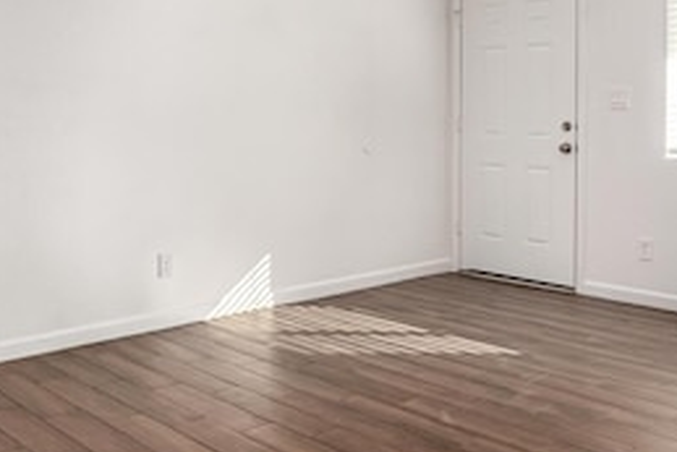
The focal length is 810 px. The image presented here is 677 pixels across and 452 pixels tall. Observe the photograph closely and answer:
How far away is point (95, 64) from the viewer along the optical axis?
13.9 ft

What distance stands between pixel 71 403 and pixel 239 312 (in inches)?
66.4

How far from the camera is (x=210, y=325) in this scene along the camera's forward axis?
15.9 feet

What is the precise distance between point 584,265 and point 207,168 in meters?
2.67

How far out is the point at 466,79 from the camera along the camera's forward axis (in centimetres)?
623

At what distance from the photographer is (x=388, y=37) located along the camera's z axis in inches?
229

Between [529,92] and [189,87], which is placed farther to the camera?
[529,92]

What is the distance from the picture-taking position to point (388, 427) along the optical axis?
10.9ft

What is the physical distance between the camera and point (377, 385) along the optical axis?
12.5ft

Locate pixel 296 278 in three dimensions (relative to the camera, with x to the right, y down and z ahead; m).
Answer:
(-0.28, 0.32, 5.45)

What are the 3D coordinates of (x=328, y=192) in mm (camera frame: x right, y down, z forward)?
(-76, -251, 5561)

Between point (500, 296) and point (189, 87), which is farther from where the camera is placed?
point (500, 296)

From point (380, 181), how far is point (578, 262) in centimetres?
148

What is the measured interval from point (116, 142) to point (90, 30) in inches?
24.4

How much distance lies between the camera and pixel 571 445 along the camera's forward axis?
317cm

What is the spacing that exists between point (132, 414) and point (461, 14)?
13.4ft

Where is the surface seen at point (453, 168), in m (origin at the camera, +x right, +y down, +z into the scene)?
(0.90, -0.47, 6.41)

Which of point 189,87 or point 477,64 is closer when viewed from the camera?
point 189,87

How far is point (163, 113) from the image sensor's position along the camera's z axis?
4576 millimetres

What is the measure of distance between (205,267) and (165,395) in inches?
53.1

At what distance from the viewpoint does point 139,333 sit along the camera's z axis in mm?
4602
